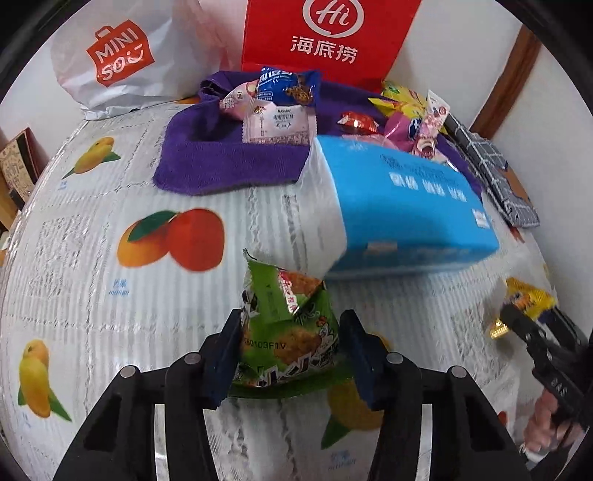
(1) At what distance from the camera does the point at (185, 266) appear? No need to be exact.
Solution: 14 centimeters
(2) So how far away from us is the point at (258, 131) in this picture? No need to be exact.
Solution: 18 centimeters
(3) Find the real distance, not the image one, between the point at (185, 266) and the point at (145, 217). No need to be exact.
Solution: 6 centimeters
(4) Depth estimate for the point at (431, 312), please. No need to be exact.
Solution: 15 centimeters
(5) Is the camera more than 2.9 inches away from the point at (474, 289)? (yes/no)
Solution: yes
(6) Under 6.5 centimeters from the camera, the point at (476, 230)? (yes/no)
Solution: no
